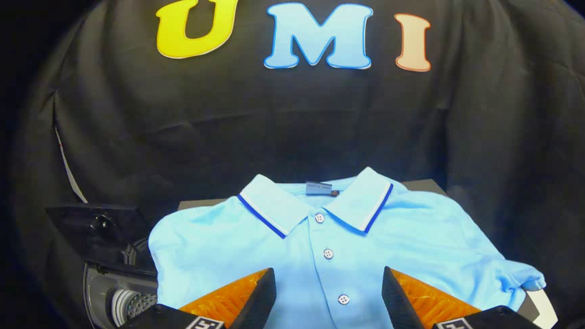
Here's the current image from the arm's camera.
> Report the depth value at the polo shirt at column 330, row 252. (Unit: mm) Number only.
187
> What's the distance to the spot at column 368, row 161 from the camera position, in mm? Number only.
879
> Is the gap between the camera and the spot at column 471, row 124 smaller than 300 millimeters? Write 1 for yes and 0 for no.
0
> I'm trying to figure out if the spot at column 323, row 38 or the spot at column 458, row 198 is closer to the camera. Which?
spot at column 323, row 38
> Compared with the spot at column 466, row 225, is the spot at column 458, row 102 closer to the camera? Write 1 for yes and 0 for no.
0
> Quick one: depth of the spot at column 454, row 171, in mm? Number only.
782
